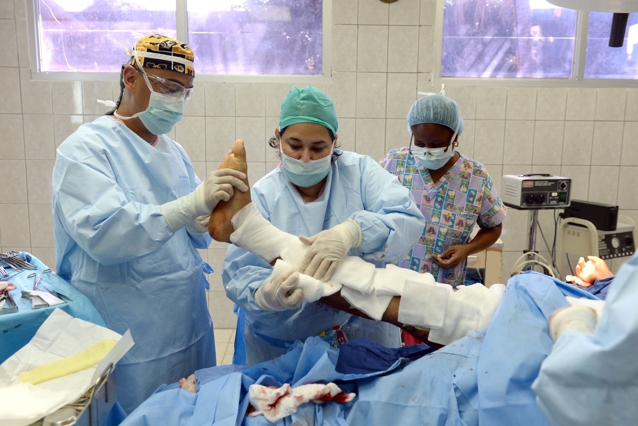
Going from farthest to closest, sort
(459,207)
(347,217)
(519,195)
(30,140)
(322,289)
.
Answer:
(30,140), (519,195), (459,207), (347,217), (322,289)

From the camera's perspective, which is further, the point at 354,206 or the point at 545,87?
the point at 545,87

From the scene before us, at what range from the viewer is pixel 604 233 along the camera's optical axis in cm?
264

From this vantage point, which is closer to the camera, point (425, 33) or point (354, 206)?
point (354, 206)

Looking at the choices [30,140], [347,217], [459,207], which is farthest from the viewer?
[30,140]

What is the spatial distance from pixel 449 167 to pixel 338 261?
3.21 feet

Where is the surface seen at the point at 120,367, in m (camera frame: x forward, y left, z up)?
(1.28, 0.58, -0.45)

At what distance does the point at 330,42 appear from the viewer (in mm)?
2881

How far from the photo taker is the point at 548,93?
2.91m

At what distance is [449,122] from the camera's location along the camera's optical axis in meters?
1.89

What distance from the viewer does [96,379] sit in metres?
0.78

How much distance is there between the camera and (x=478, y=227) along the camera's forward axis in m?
2.81

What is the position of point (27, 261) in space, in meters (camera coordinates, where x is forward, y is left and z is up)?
(1.48, 0.99, -0.16)

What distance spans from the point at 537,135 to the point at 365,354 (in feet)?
8.15

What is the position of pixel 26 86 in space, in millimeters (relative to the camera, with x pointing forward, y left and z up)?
(2854, 1906, 827)

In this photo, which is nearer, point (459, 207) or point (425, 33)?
point (459, 207)

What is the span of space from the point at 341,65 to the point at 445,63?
0.72m

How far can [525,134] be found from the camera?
2959 millimetres

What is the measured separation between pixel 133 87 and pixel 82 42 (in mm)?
2016

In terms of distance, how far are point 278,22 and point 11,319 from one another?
250 cm

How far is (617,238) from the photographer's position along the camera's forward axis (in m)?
2.66

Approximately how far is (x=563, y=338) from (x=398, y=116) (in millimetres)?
2474

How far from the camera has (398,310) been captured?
3.80ft
